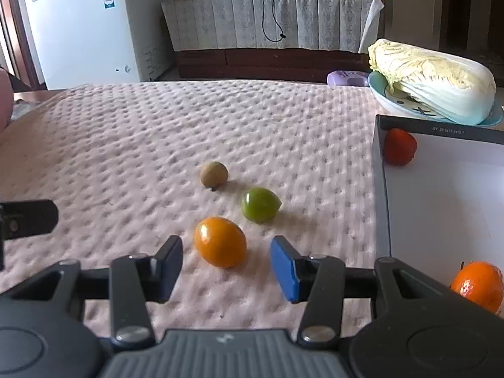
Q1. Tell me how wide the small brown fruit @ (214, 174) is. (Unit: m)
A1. 0.026m

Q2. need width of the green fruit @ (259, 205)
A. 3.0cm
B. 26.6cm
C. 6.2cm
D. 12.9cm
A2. A.

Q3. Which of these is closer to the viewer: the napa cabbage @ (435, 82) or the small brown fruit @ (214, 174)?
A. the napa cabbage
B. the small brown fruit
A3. B.

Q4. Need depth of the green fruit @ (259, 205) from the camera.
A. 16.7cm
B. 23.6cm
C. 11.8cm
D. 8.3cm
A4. B.

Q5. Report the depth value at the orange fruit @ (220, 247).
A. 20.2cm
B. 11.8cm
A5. A.

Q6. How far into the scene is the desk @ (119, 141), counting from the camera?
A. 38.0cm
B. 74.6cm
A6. A.

